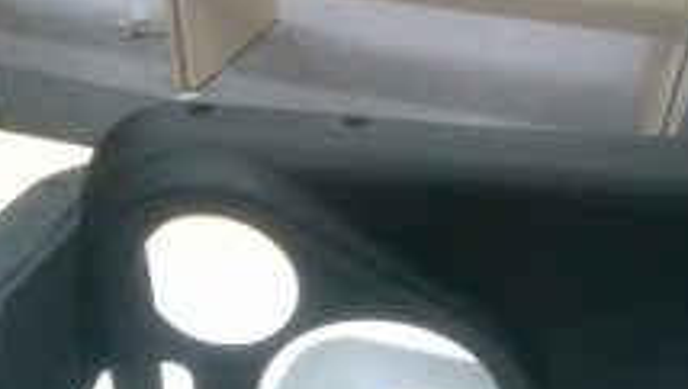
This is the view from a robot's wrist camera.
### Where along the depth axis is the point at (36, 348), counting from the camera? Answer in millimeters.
Roughly 75 millimeters

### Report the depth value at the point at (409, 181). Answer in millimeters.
Roughly 75 millimeters

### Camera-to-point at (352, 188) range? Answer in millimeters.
Roughly 76 millimeters

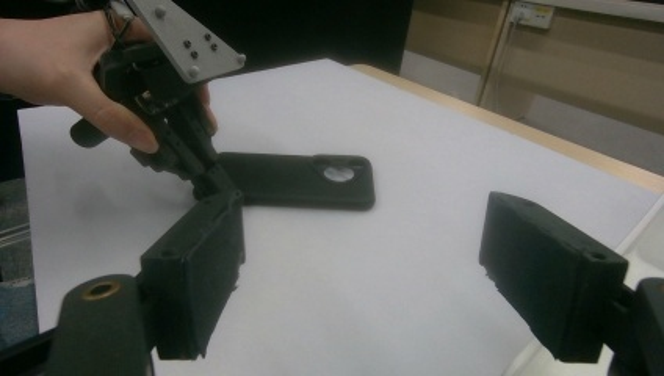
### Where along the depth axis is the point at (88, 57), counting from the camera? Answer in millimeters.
Roughly 221 millimeters

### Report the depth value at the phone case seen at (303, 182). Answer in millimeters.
Roughly 321 millimeters

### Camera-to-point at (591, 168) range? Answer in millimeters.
Roughly 381 millimeters

